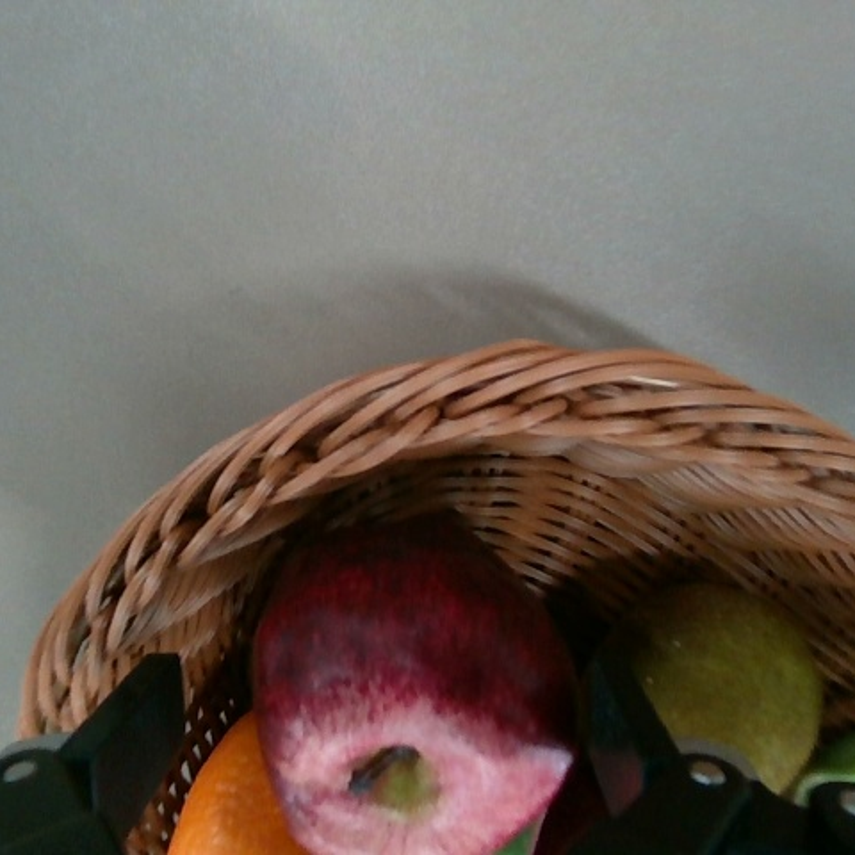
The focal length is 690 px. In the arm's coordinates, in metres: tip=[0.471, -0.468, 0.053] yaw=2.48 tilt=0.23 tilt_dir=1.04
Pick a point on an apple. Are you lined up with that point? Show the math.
Apple: pixel (417, 690)
Going straight down, the gripper lands at: (386, 696)
Gap right in the image ≈ 0.007 m
Gap up in the image ≈ 0.023 m
Image right, in the arm's axes = (cos(yaw), sin(yaw)) = (cos(2.48), sin(2.48)) = (-0.789, 0.614)
Image up, in the arm's axes = (-sin(yaw), cos(yaw)) = (-0.614, -0.789)
Move = gap right * image right + gap up * image up = 0.007 * (-0.789, 0.614) + 0.023 * (-0.614, -0.789) = (-0.020, -0.014) m
New position = tip + move = (0.471, -0.468) + (-0.020, -0.014) = (0.451, -0.482) m
Length of the move = sqrt((-0.020)^2 + (-0.014)^2) = 0.024 m
Lined up (within 0.02 m)? 0.024 >= 0.02, so no
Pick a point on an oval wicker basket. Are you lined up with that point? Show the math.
Oval wicker basket: pixel (620, 472)
Going straight down, the gripper lands at: (386, 696)
Gap right in the image ≈ 0.064 m
Gap up in the image ≈ 0.042 m
Image right, in the arm's axes = (cos(yaw), sin(yaw)) = (cos(2.48), sin(2.48)) = (-0.789, 0.614)
Image up, in the arm's axes = (-sin(yaw), cos(yaw)) = (-0.614, -0.789)
Move = gap right * image right + gap up * image up = 0.064 * (-0.789, 0.614) + 0.042 * (-0.614, -0.789) = (-0.076, 0.006) m
New position = tip + move = (0.471, -0.468) + (-0.076, 0.006) = (0.395, -0.462) m
Length of the move = sqrt((-0.076)^2 + 0.006^2) = 0.076 m
Lined up (within 0.02 m)? 0.076 >= 0.02, so no
